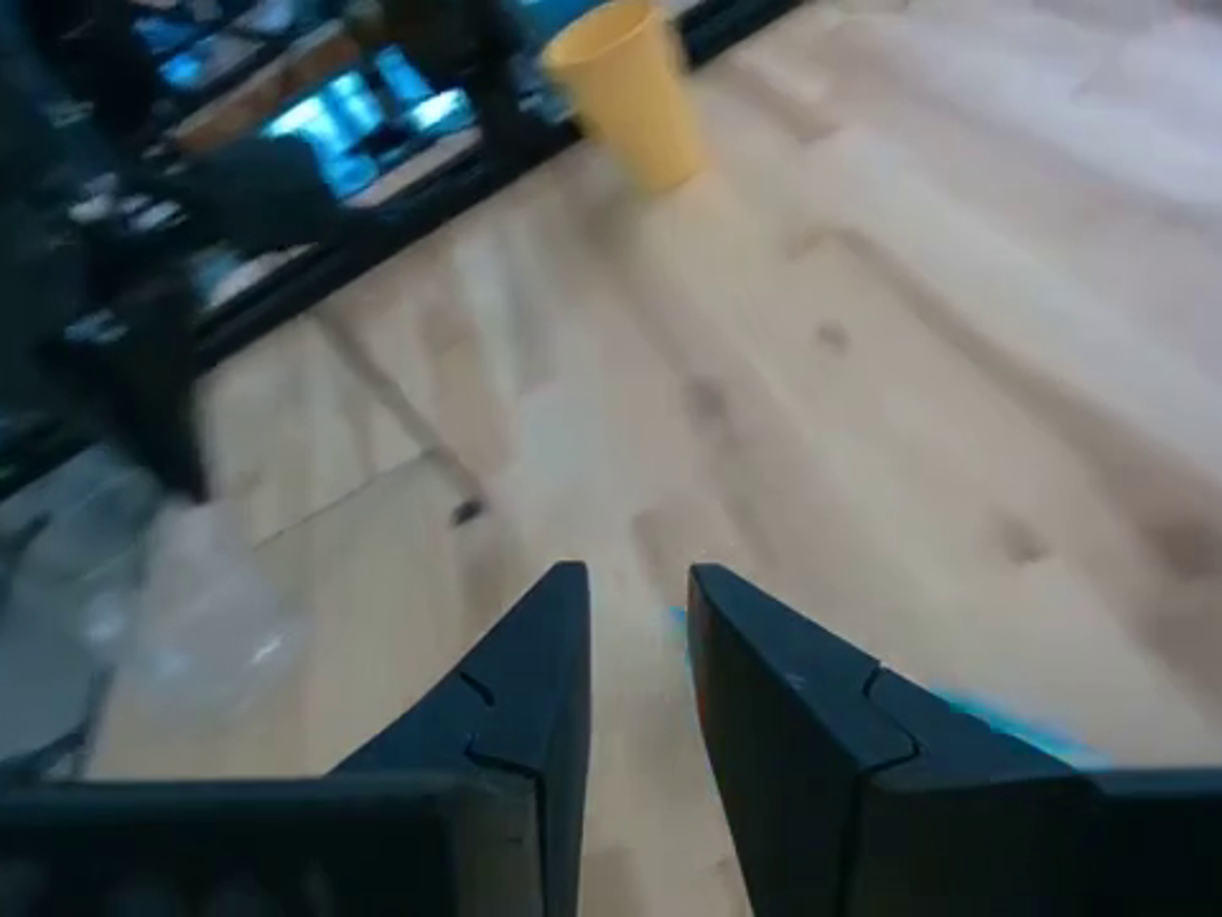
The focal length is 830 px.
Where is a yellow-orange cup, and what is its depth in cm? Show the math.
Location: (614, 59)
Edge pixels: (584, 128), (684, 68)
Size in the image = sqrt((684 - 584)^2 + (128 - 68)^2) = 117 px
Actual size ≈ 7.4 cm
Distance = focal length * actual size / size in the image = 830 * 7.4 / 117 = 52.5 cm
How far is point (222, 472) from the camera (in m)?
0.601
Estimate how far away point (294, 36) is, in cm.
159.5
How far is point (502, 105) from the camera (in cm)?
66.6
